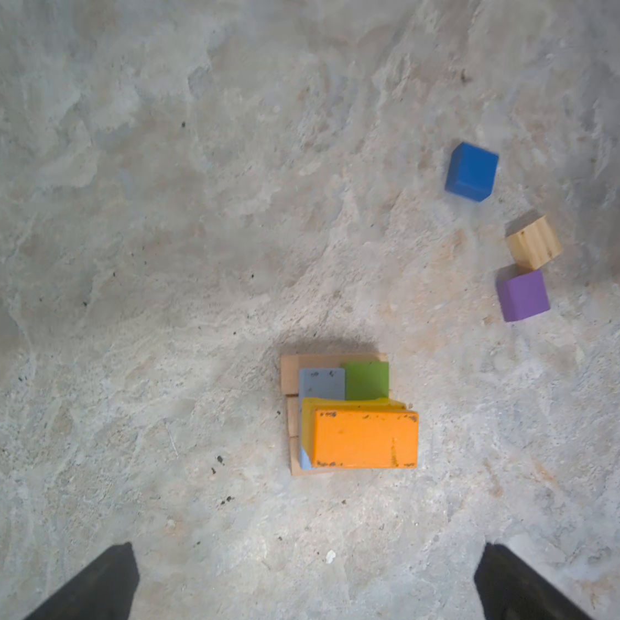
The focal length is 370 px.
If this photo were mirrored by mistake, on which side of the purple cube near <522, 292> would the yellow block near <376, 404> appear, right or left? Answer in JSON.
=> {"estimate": "right"}
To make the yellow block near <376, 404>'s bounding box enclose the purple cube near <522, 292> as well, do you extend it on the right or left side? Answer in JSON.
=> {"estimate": "right"}
